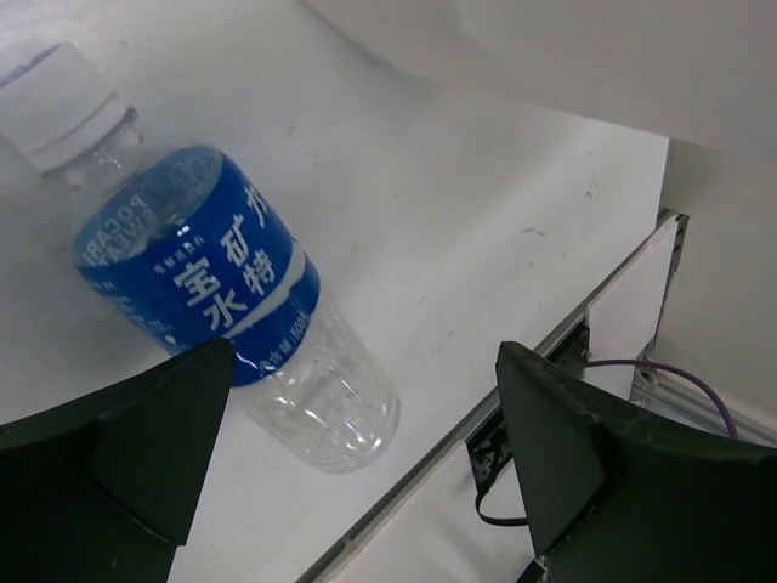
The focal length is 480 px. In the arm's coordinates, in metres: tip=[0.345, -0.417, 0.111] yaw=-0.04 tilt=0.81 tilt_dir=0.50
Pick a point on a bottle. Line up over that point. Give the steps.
Bottle: at (179, 242)
Going straight down, the gripper lands at: (295, 304)
Gap right in the image ≈ -0.035 m
Gap up in the image ≈ 0.035 m
Image right, in the arm's axes = (cos(yaw), sin(yaw)) = (cos(-0.04), sin(-0.04)) = (0.999, -0.040)
Image up, in the arm's axes = (-sin(yaw), cos(yaw)) = (0.040, 0.999)
Move = gap right × image right + gap up × image up = -0.035 × (0.999, -0.040) + 0.035 × (0.040, 0.999) = (-0.034, 0.036) m
Goal = tip + move = (0.345, -0.417) + (-0.034, 0.036) = (0.311, -0.381) m
Length of the move = √((-0.034)² + 0.036²) = 0.050 m
Lined up before moving (within 0.02 m)? 0.050 ≥ 0.02, so no
